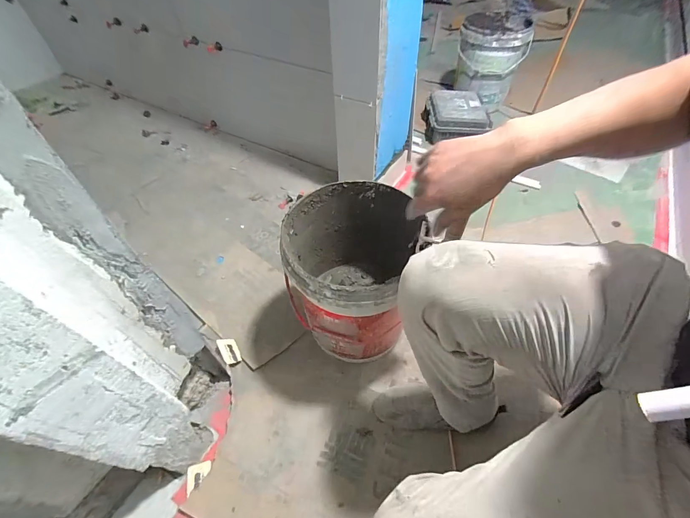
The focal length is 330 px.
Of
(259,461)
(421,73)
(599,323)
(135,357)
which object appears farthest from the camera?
(421,73)

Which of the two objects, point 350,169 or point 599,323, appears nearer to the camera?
point 599,323

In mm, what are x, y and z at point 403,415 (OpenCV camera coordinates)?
(135, 357, 745)

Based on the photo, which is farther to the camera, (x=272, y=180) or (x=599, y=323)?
(x=272, y=180)

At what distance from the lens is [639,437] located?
15.21 inches

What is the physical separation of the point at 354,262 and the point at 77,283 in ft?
2.12

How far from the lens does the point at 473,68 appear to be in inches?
64.19

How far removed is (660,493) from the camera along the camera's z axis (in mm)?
369

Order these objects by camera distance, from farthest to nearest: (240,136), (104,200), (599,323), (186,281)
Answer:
(240,136) > (104,200) > (186,281) > (599,323)

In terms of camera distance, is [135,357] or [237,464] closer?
[135,357]

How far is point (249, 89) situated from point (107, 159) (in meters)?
0.76

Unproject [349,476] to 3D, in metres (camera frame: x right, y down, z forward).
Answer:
(0.010, 0.468, 0.705)

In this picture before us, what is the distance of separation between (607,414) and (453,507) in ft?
0.77

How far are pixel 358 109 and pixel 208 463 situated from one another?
3.640ft

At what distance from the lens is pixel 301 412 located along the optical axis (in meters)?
0.80

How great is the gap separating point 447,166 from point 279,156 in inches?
48.59

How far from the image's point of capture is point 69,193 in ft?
1.27

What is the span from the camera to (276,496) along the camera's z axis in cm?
69.0

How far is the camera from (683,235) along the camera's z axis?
1.14 meters

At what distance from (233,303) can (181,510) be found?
49.0cm

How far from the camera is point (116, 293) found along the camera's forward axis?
48.8 centimetres

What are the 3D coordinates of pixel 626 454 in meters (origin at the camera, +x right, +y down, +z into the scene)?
(0.343, 0.237, 0.386)

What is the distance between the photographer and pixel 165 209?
1.29 meters
